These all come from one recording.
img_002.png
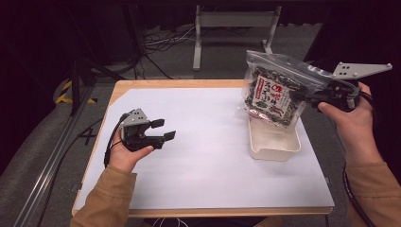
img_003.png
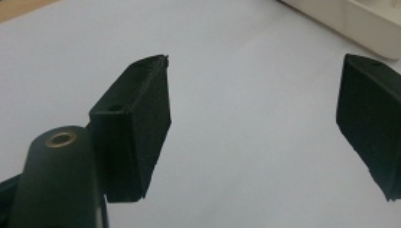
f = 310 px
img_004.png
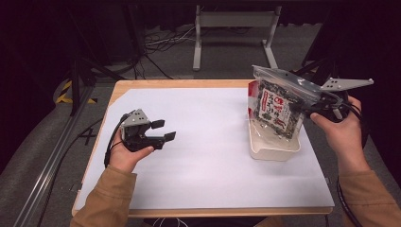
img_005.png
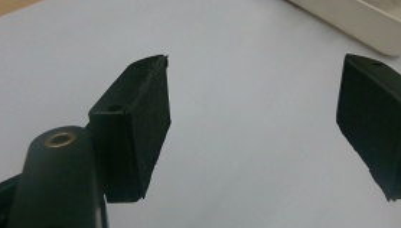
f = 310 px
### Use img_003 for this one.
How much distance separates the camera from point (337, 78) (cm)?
31.5 cm

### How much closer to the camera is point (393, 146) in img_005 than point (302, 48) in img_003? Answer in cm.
26.7 cm

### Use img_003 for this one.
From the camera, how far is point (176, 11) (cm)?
37.9 cm

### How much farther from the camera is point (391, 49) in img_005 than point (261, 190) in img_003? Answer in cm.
7.8 cm

